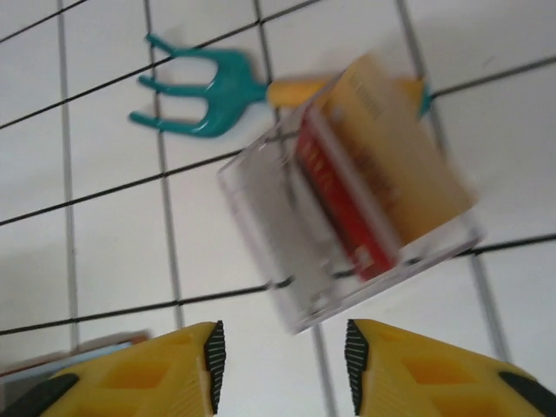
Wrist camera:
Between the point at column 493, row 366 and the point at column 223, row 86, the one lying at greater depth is the point at column 223, row 86.
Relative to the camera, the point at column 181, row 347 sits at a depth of 7.5 cm.
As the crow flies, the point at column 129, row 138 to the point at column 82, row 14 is 15.0 cm.
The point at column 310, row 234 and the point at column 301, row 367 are 8.5 cm apart.
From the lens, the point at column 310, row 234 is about 22.6 cm away.
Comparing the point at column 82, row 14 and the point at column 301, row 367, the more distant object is the point at column 82, row 14.
